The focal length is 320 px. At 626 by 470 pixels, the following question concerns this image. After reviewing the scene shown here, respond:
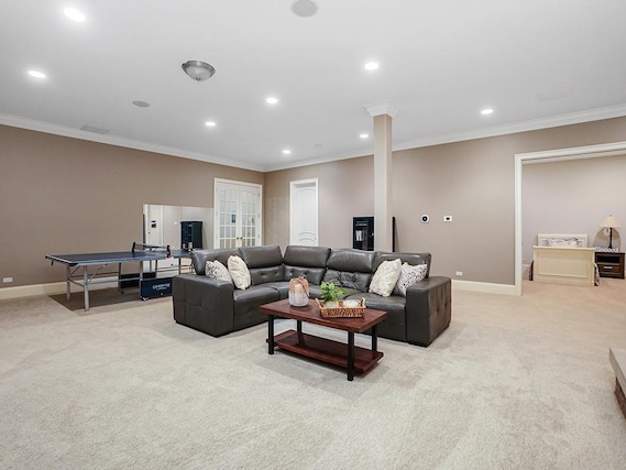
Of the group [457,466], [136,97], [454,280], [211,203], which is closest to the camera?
[457,466]

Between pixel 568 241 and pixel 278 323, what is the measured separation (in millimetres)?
7636

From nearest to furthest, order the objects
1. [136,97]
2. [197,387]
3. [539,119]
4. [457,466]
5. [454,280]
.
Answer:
1. [457,466]
2. [197,387]
3. [136,97]
4. [539,119]
5. [454,280]

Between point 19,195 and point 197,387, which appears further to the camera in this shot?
point 19,195

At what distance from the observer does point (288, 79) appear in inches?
147

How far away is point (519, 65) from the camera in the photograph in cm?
336

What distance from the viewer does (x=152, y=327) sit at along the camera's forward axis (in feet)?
12.3

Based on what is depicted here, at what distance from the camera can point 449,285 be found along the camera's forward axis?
369 centimetres

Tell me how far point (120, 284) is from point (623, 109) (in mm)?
8444

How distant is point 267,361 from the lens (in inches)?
110

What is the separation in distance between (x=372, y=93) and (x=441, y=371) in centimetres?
333

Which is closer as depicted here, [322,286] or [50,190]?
[322,286]

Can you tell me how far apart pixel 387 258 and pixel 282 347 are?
1.74 meters

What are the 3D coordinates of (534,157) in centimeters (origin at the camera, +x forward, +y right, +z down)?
(518, 363, -127)

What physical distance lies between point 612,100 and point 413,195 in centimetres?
311

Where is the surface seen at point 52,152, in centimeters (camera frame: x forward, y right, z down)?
(544, -444, -141)

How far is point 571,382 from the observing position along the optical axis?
7.84 feet

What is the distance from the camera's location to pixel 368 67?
3.44m

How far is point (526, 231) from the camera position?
8.34m

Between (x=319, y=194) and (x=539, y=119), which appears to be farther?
(x=319, y=194)

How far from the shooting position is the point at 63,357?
9.50ft

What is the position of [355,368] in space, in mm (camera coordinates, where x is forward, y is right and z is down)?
(2489, 338, 1045)

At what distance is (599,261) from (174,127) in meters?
9.52
